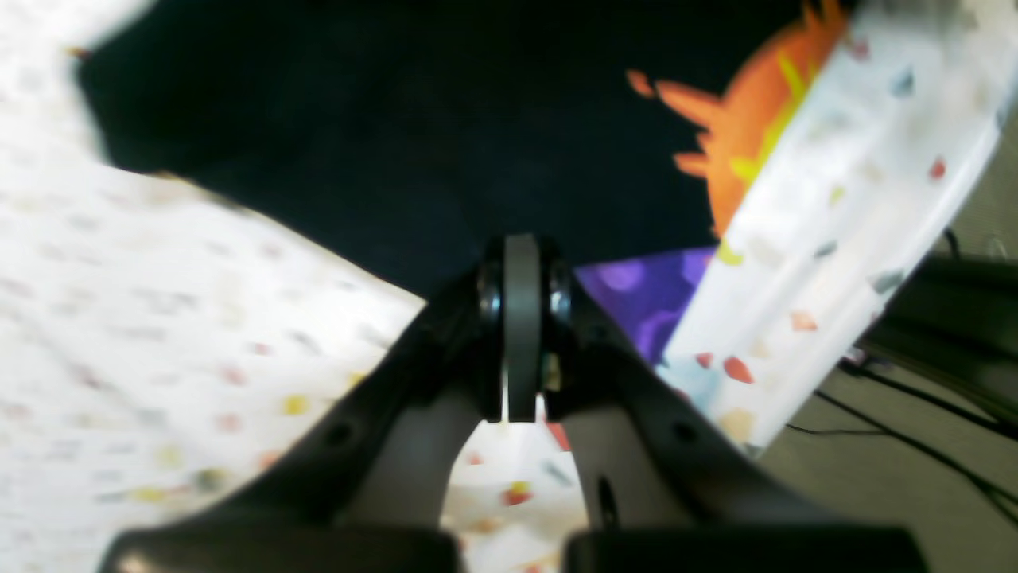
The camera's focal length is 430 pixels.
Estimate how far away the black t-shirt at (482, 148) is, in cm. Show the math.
Real size ≈ 25.2 cm
Endpoints: (106, 148), (694, 148)
Apparent size = 694 - 106 = 588 px
Distance = focal length × real size / apparent size = 430 × 25.2 / 588 = 18.4 cm
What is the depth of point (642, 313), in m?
0.17
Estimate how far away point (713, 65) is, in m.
0.16
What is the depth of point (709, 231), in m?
0.16
